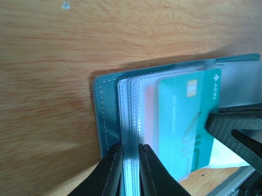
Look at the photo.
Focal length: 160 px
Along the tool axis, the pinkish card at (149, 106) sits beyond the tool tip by 8 mm.
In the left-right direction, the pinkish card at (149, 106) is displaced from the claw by 10 mm to the right.
